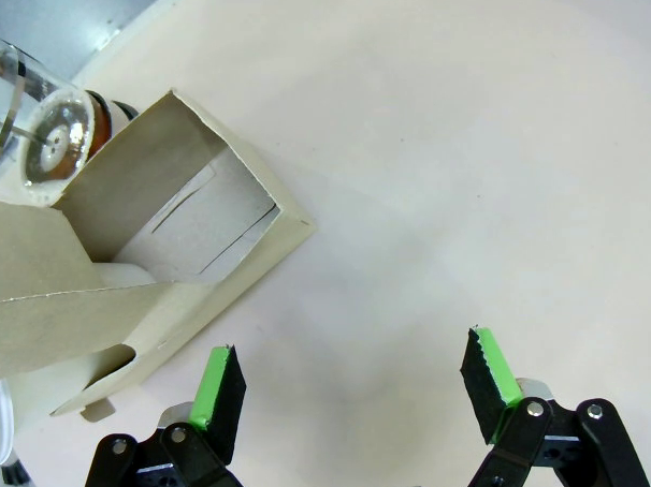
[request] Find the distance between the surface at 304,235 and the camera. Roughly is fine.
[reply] 23 centimeters.
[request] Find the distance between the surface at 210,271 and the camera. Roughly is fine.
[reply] 25 centimeters.
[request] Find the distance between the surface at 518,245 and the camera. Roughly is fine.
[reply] 22 centimeters.
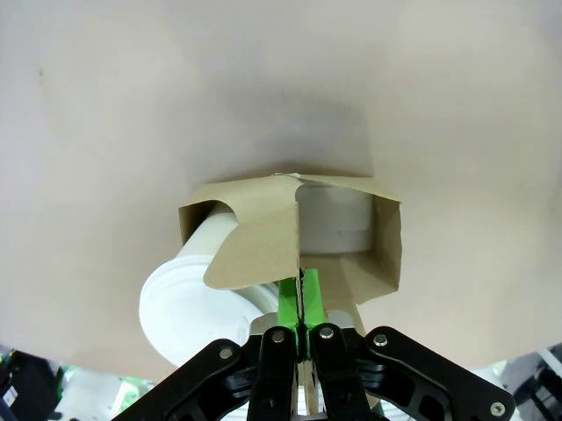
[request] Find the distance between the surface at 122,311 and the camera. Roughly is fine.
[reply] 37 centimeters.
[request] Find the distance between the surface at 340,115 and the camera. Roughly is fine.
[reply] 30 centimeters.
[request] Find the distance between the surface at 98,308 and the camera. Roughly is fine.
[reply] 37 centimeters.
